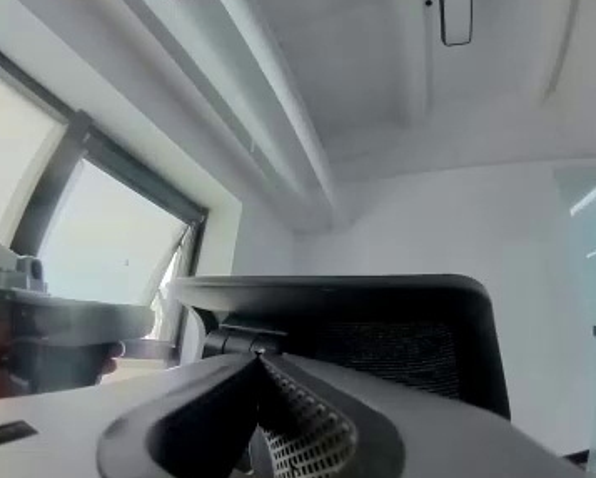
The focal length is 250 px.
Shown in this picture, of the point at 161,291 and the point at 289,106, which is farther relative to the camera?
the point at 161,291

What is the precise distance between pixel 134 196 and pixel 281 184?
39.58 inches

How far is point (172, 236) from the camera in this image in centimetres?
156.0

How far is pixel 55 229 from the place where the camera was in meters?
0.878

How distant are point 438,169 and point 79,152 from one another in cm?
291.7

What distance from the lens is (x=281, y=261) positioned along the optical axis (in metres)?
2.183

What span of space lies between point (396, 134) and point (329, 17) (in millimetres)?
1454

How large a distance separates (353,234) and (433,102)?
1.821 m

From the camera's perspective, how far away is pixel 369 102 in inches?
104.48

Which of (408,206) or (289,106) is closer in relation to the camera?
(289,106)

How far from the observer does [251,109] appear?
1125 mm

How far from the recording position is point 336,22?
1853mm

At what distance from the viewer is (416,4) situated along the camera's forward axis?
1.614m

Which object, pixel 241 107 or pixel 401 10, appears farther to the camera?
pixel 401 10

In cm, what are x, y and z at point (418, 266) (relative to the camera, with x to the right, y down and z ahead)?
(106.0, 24.9, 216.4)

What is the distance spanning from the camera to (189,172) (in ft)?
4.260

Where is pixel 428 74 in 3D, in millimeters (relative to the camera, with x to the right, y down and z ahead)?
(1410, -1671, 2221)
